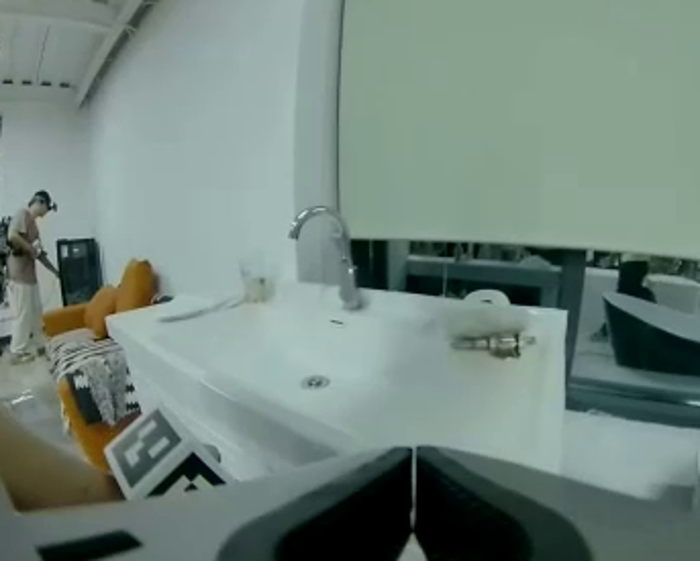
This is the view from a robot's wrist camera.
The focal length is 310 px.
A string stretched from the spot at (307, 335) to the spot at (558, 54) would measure 94.7 centimetres.
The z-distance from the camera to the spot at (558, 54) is 56.5 centimetres.
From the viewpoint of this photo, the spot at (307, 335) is 71.9 centimetres away.
